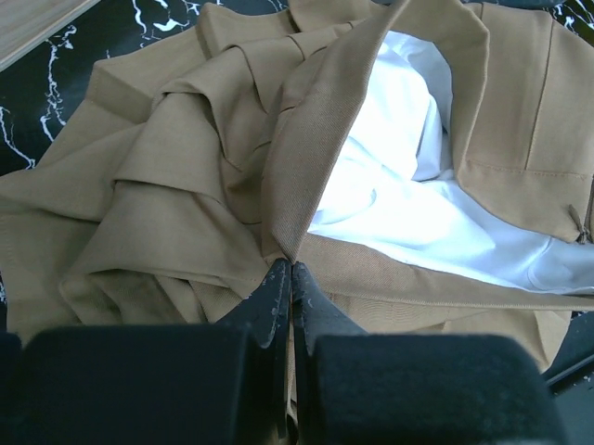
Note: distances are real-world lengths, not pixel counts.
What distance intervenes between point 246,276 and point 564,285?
0.206 meters

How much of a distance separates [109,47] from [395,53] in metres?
0.189

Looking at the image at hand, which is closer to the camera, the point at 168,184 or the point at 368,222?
the point at 168,184

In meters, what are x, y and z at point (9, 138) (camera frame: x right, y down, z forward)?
(-0.171, -0.052, 0.212)

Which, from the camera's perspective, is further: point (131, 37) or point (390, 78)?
point (131, 37)

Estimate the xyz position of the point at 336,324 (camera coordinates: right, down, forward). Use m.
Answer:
(0.008, 0.022, 0.079)

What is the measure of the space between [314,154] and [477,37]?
0.400ft

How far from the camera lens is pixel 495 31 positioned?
24.8 centimetres

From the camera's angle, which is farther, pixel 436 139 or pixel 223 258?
pixel 436 139

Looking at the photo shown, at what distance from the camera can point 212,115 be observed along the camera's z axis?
209mm

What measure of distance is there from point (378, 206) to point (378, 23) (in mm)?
96

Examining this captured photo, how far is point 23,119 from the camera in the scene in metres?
0.216

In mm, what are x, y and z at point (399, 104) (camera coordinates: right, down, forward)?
(57, -69, 204)

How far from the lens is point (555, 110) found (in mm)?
227

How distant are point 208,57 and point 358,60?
0.137m

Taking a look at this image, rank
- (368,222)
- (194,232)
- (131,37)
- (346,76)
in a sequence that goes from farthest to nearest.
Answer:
(131,37) > (368,222) > (194,232) > (346,76)

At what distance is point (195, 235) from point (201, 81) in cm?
8.6

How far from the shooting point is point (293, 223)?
0.495 ft

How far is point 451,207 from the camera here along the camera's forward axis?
0.756ft

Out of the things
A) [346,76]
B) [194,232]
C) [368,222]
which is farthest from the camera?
[368,222]

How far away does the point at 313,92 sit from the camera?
17.0cm

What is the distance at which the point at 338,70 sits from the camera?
17.0cm

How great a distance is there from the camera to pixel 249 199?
0.723ft
